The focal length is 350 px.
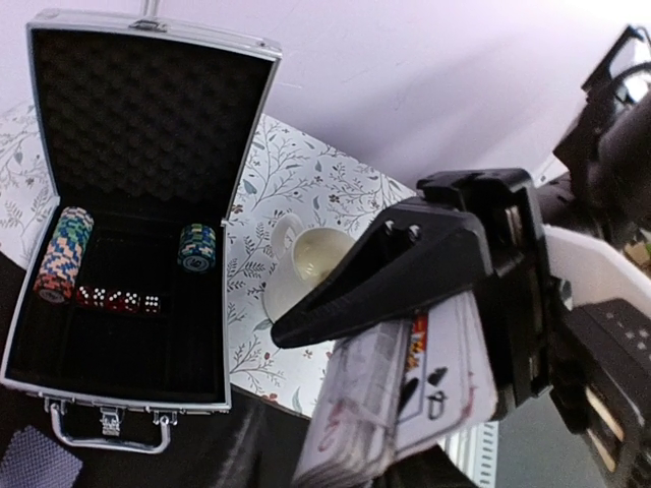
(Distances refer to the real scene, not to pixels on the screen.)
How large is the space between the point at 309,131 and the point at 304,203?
0.26m

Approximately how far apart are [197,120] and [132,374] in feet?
0.76

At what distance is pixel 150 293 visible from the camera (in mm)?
309

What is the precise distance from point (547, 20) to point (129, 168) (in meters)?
0.66

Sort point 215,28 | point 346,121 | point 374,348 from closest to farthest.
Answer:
point 374,348, point 215,28, point 346,121

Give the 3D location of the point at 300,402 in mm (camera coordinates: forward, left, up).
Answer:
(315, 22, -159)

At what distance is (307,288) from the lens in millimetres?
305

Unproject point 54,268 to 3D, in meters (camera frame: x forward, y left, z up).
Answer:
(0.249, 0.244, -0.026)

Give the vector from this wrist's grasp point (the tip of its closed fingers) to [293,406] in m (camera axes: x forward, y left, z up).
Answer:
(0.215, 0.029, -0.109)

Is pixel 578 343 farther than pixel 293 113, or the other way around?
pixel 293 113

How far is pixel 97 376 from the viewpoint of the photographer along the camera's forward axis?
23.9 cm

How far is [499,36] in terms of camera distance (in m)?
0.47

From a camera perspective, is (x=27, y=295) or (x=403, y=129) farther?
(x=403, y=129)

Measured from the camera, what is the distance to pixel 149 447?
225 millimetres

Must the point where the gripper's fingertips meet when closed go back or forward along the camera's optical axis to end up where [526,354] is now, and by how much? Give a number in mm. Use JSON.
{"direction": "forward", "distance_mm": 20}

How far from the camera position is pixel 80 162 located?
0.29 metres

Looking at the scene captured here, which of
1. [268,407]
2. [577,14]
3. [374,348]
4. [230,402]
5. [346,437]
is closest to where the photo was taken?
[346,437]

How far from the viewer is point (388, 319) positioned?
4.17 inches

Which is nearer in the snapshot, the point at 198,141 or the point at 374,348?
the point at 374,348

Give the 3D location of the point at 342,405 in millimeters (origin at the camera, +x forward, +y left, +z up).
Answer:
(77, -5, -40)

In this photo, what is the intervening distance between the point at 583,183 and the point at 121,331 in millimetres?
359

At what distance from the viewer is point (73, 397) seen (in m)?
0.20

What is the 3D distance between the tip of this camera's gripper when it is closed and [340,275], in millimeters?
56

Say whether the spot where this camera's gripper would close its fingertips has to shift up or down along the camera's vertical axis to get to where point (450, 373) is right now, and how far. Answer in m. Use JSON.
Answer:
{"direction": "up", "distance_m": 0.021}

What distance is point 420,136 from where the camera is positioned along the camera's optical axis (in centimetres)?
63.9

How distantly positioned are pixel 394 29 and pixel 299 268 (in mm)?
452

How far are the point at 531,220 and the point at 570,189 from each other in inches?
2.32
